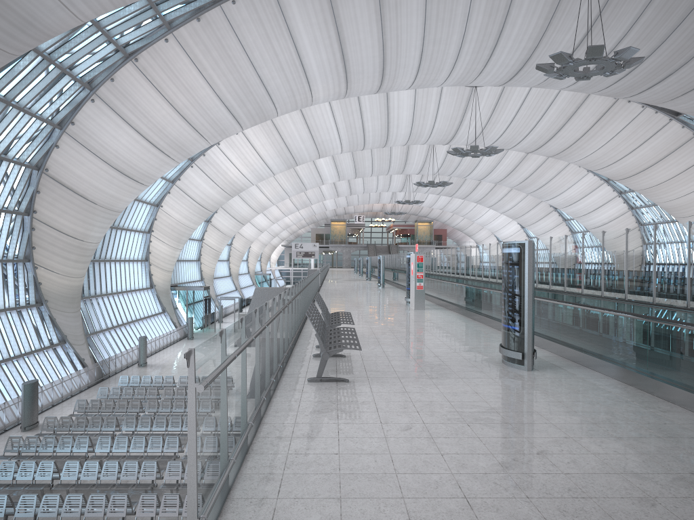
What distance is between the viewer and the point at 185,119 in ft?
97.2

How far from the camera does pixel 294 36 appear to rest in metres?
27.3

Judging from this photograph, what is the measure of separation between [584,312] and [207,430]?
7.15 m

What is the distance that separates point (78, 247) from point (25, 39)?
1699cm

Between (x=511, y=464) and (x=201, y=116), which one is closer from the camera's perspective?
(x=511, y=464)

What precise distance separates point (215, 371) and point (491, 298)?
39.3 feet

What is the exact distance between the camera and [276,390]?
23.8 ft

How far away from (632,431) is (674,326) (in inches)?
74.2

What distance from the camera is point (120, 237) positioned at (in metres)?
41.1

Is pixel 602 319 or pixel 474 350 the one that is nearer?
pixel 602 319

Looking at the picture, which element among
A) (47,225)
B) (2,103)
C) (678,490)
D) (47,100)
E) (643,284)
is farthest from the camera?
(47,225)

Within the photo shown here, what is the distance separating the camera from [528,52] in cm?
3048

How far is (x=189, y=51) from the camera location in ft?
86.7

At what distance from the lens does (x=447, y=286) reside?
2048 centimetres

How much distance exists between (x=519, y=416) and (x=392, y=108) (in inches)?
1630

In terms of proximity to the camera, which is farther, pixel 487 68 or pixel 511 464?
pixel 487 68

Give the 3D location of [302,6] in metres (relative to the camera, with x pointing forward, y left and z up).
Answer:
(25.99, 1.92, 10.98)

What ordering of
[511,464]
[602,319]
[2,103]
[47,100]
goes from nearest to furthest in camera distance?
[511,464] → [602,319] → [2,103] → [47,100]

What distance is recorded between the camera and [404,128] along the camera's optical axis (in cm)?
4821

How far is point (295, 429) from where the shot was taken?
18.3 feet

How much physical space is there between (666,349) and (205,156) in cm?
4153

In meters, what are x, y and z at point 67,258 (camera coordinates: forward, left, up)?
(31.17, 14.50, 0.09)

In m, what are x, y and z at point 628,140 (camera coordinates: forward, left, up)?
(47.01, -22.03, 9.36)
